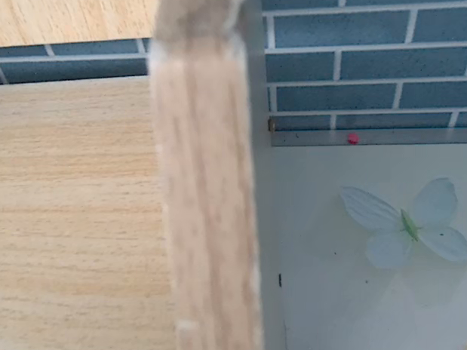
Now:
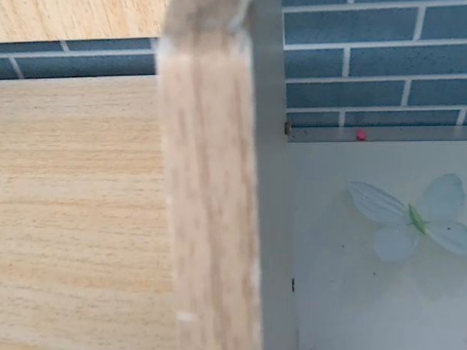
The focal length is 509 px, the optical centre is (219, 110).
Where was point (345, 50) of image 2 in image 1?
[336, 53]
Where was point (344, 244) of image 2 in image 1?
[336, 251]
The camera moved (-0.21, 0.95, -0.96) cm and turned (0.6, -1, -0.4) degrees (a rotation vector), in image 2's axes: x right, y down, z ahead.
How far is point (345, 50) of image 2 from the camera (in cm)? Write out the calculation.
In image 1: (336, 53)
Lens distortion: small
With the camera's turn undone = (336, 53) rotated by (-0.6, 1, 0.4) degrees = (346, 59)
Parallax in y = 59 − 50 = 9 px, too small to triangulate
Depth by eye ≈ 48.8 cm
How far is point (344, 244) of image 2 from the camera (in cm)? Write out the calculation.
In image 1: (336, 251)
Lens distortion: small, but non-square pixels can throw off triangulation
Depth by eye ≈ 45.3 cm
